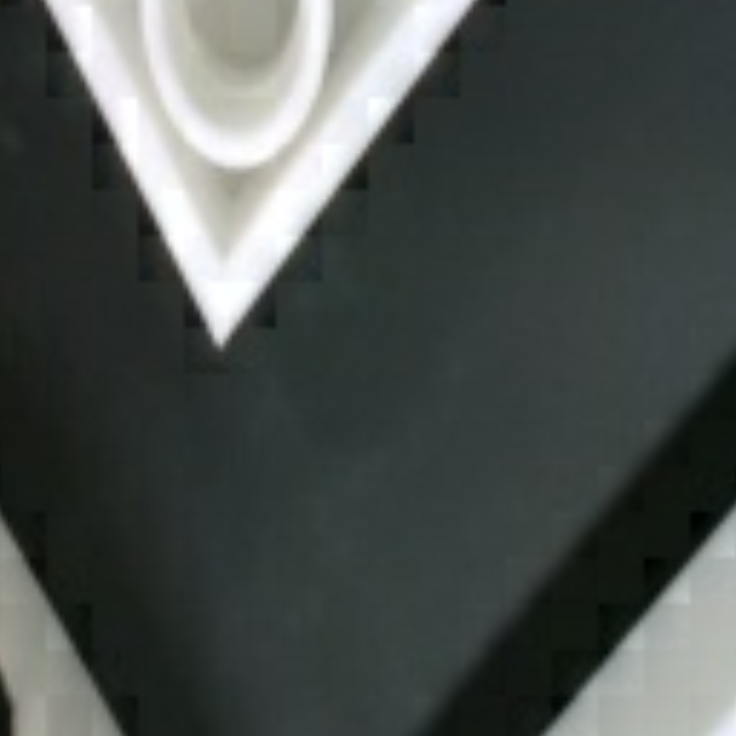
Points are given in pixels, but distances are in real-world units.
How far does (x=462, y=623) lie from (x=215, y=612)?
0.056m

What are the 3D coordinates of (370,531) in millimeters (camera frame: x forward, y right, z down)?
(202, 1, 20)

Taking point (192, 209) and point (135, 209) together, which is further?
point (135, 209)

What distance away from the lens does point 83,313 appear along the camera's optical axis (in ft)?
0.616

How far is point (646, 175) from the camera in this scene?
19.1 cm

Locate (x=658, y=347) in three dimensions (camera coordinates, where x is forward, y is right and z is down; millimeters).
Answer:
(199, 62, -3)

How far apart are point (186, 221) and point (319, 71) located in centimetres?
2.7

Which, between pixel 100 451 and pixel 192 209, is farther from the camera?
pixel 100 451

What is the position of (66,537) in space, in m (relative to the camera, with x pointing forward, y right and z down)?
(0.197, -0.066, 0.021)

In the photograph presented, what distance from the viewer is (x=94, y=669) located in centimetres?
20.4

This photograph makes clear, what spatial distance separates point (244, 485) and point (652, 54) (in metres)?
0.099

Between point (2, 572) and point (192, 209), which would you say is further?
point (2, 572)

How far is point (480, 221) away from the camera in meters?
0.190

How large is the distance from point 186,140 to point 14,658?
0.225 ft

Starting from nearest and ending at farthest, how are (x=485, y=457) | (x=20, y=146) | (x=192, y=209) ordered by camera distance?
(x=192, y=209)
(x=20, y=146)
(x=485, y=457)

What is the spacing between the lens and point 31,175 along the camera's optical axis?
181mm

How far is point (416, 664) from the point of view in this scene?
8.25 inches

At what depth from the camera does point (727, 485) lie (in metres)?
0.206

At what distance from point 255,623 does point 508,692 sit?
0.059 metres

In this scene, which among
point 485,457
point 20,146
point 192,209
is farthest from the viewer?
point 485,457

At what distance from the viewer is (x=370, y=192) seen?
18.7cm

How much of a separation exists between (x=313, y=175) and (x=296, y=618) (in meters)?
0.072

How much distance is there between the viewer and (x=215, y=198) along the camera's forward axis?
16.4 centimetres
